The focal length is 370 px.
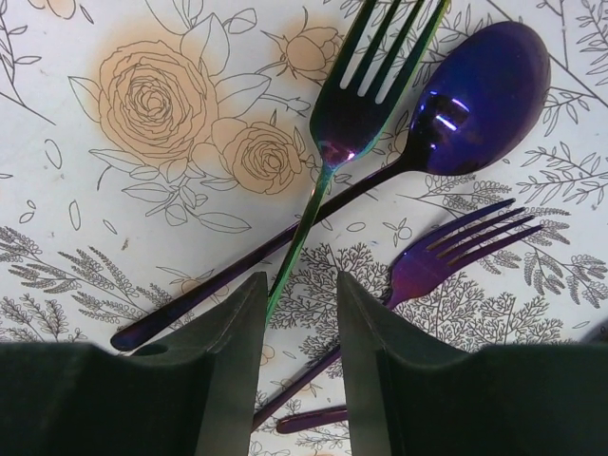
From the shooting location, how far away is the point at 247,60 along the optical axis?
0.395ft

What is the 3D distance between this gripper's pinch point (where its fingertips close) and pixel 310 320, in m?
0.030

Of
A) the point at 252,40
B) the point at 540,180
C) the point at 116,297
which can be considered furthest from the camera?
the point at 116,297

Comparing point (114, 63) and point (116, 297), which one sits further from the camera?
point (116, 297)

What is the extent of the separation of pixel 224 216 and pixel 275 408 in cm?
11.2

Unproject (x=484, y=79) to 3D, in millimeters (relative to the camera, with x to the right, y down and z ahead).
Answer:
(55, -46, 112)

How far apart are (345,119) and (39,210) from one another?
12.3 centimetres

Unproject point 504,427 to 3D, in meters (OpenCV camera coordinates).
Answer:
(0.017, 0.016, 0.031)

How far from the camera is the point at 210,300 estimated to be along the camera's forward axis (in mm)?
165

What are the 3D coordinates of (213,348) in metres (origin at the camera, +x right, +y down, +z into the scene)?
(-0.018, 0.023, 0.074)

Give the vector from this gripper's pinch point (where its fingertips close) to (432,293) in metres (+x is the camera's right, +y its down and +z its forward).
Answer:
(0.058, 0.008, 0.015)

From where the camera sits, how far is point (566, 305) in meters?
0.168

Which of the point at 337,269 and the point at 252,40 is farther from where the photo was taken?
the point at 337,269

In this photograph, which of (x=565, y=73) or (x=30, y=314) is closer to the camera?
(x=565, y=73)

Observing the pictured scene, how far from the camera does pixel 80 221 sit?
0.481 ft

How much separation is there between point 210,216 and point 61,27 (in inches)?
3.01

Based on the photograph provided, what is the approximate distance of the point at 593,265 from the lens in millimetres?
158

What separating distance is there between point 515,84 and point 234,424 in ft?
0.404

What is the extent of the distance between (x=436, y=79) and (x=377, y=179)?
3.5 cm

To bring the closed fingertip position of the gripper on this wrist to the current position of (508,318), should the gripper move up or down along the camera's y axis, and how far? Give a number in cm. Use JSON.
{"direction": "down", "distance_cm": 2.1}

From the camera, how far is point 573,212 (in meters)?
0.146

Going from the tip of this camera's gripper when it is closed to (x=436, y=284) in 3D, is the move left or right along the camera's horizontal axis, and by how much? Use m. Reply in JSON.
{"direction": "right", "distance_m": 0.058}

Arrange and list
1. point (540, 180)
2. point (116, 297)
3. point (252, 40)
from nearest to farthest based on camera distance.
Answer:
point (252, 40) → point (540, 180) → point (116, 297)

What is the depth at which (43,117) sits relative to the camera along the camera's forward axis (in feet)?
0.420

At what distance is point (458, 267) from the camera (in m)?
0.155

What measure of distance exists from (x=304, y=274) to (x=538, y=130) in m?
0.103

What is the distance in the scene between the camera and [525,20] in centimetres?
11.6
